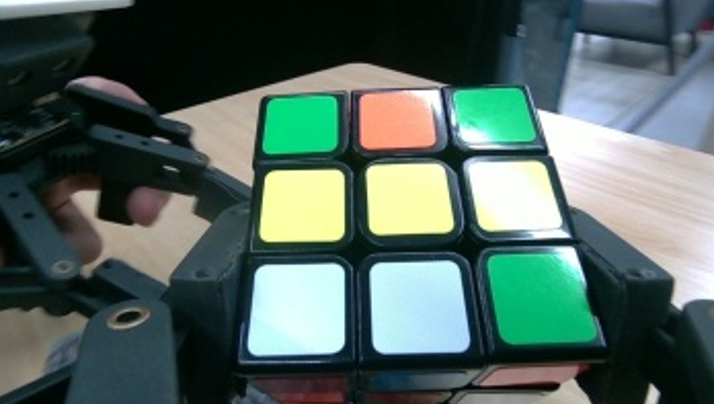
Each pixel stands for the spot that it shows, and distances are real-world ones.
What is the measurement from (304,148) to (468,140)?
0.03 meters

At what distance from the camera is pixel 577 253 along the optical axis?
0.261 ft

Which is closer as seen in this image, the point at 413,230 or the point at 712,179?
the point at 413,230

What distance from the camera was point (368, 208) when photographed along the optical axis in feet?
0.28

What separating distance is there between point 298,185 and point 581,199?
0.33m

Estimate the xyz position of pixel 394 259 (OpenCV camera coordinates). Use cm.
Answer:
(0.7, 1.0, 8.0)

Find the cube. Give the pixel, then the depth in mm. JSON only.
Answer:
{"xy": [409, 224], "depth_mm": 83}

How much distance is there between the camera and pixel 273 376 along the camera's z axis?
0.243 ft

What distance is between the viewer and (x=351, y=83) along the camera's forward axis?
24.66 inches

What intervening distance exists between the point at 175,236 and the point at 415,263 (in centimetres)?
28.8

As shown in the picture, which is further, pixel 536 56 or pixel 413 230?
pixel 536 56

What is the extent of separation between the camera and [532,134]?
3.67 inches

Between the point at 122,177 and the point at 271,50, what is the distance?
1209 millimetres

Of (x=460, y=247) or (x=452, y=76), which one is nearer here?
(x=460, y=247)

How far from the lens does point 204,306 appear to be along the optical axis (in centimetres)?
7.1

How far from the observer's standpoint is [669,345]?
0.215 ft

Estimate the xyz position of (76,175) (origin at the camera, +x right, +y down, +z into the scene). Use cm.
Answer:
(-12.3, -1.2, 19.7)

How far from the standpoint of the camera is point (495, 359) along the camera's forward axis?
2.82 inches
